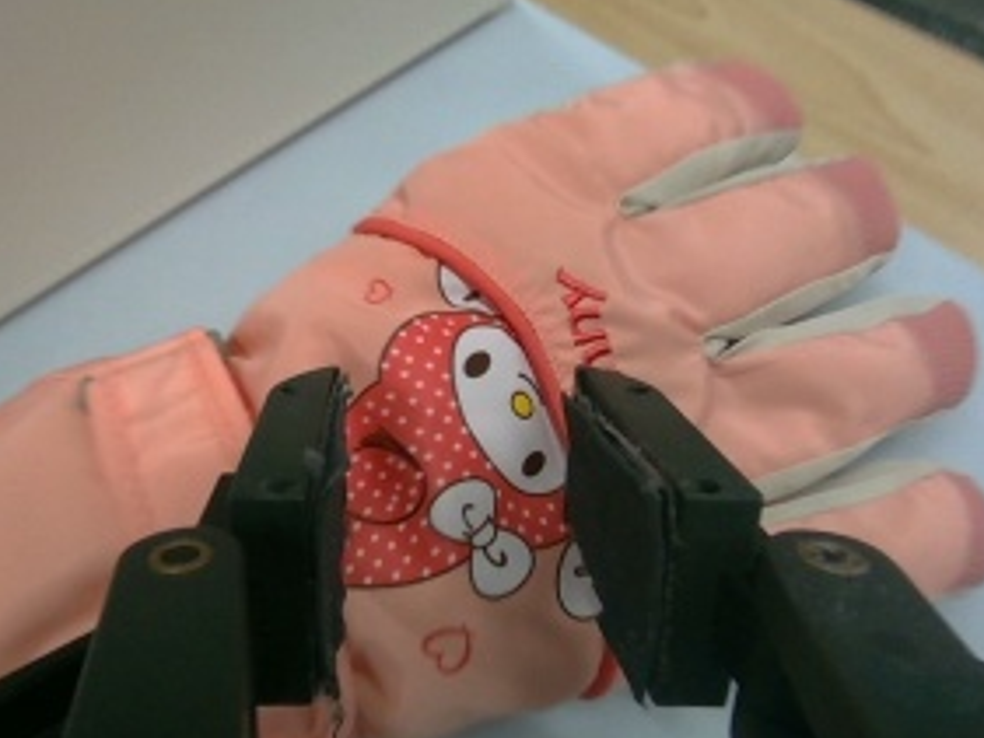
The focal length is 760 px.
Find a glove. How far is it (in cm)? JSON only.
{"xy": [621, 239], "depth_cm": 12.4}
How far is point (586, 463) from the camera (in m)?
0.089
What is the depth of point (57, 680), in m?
0.066
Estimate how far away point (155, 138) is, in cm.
17.8
